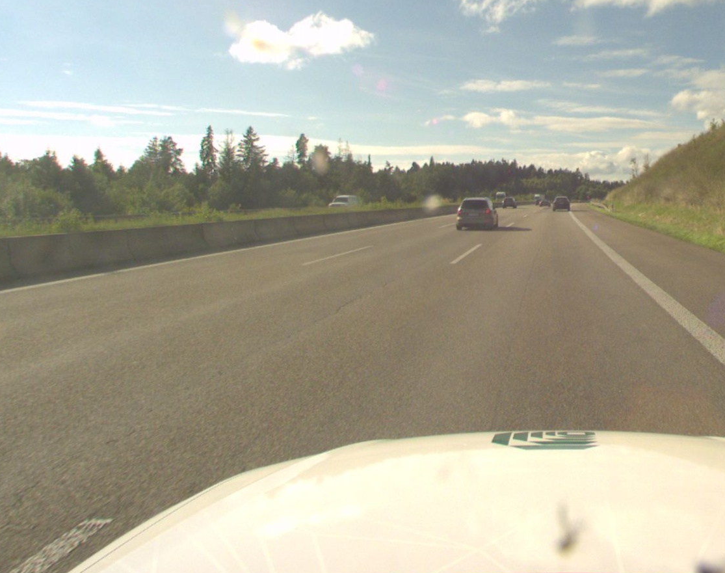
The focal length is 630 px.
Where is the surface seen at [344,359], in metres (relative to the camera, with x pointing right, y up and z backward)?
(-0.10, -0.66, -6.41)

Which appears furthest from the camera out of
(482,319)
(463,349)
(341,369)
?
(482,319)

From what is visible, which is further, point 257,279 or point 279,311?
point 257,279

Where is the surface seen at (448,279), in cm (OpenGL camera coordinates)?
(167, 12, -1199)

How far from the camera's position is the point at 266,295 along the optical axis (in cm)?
1101

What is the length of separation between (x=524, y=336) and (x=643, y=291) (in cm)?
367

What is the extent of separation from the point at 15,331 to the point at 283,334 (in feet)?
10.8

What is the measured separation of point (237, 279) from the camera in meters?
13.4

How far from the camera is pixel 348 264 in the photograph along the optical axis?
1548 cm

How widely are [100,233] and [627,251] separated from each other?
1321cm

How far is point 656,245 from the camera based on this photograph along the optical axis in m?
17.4

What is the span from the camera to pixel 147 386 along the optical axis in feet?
19.8

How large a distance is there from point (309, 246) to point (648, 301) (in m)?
15.0

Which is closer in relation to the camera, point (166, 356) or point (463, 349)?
point (463, 349)

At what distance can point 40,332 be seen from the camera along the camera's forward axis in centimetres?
884

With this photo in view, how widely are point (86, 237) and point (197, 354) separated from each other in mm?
11035

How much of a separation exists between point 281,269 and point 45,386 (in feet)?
28.5

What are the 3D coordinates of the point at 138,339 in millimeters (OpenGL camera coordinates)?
(-2331, -514, -8107)

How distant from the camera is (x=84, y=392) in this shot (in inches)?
241

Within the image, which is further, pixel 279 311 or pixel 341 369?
pixel 279 311

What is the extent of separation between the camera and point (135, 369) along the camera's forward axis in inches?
263

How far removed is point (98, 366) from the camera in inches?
272

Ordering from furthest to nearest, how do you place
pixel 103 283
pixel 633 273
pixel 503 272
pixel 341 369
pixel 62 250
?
pixel 62 250
pixel 103 283
pixel 503 272
pixel 633 273
pixel 341 369
